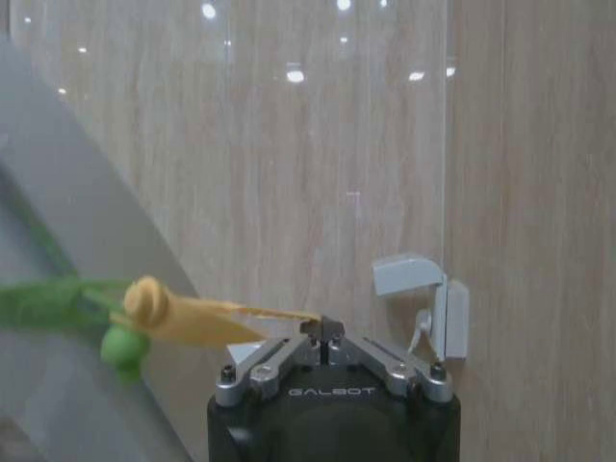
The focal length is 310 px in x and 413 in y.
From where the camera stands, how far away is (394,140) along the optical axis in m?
0.547

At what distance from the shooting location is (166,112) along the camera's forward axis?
1.981ft

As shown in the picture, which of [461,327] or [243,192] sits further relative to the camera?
[243,192]

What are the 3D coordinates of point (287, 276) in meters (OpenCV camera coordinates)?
(-0.041, 0.060, 0.578)

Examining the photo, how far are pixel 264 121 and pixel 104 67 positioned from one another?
1.102ft

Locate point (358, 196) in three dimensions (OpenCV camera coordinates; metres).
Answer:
(0.087, -0.049, 0.558)

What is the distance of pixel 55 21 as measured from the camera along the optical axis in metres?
0.623

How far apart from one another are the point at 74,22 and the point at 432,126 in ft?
2.320

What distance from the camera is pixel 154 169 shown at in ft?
1.994

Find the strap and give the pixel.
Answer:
[173,318]

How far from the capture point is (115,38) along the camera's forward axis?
60.9 centimetres

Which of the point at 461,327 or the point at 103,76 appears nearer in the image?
the point at 461,327

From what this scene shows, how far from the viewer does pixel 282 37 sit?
56.9cm

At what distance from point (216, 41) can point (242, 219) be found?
256 millimetres

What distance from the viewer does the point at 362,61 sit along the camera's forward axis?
0.551 meters

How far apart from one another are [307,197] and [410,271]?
0.216 meters

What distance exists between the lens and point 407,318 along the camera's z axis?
1.788ft
